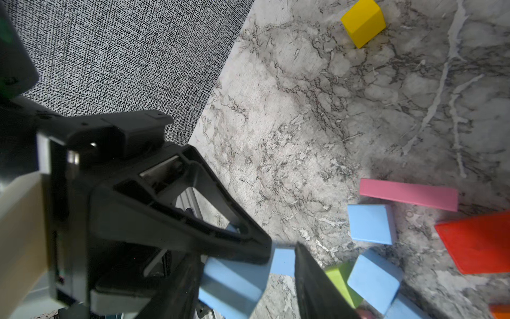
Suppose the picture is shown in a mirror. Does the blue block at pixel [376, 277] then appear on the right?
Options: no | yes
no

Imagine arms parked at each side of the frame. Which arm, left or right, would need to stretch more to reach the yellow cube at pixel [364, 22]?
Options: right | left
left

Which direction, left or right, would you tug the blue block at pixel [376, 277] to get it farther from the middle of the image?
Options: left | right
right

If the camera were level and pointing due south, would the pink brick at pixel [440, 197] be toward the east or west?
Options: east | west
west

Which of the pink brick at pixel [440, 197] or the yellow cube at pixel [364, 22] could a straight wire from the camera reach only using the longer length?
Options: the yellow cube | the pink brick
the yellow cube

In a left-right mirrored copy of the photo, which side of the green cube at pixel [339, 273] is the pink brick at pixel [440, 197] on, right or left?
Options: right | left
left

